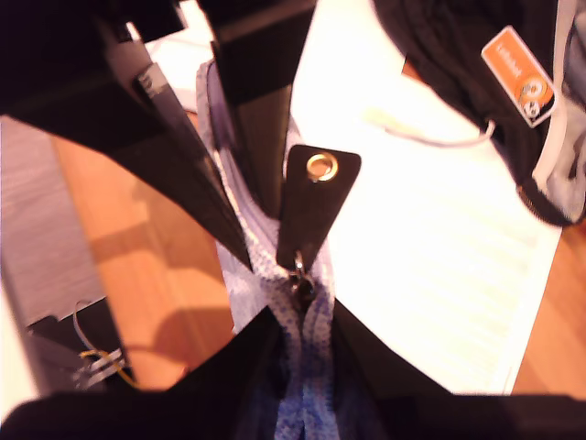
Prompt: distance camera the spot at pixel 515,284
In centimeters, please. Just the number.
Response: 35.2

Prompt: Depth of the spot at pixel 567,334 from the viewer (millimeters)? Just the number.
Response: 339

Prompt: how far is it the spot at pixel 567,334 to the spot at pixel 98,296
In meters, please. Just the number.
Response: 1.016

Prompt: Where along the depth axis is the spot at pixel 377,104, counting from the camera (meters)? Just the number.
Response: 0.412

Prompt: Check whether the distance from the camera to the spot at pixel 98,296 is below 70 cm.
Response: Nope

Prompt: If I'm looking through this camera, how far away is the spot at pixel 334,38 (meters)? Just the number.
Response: 0.441

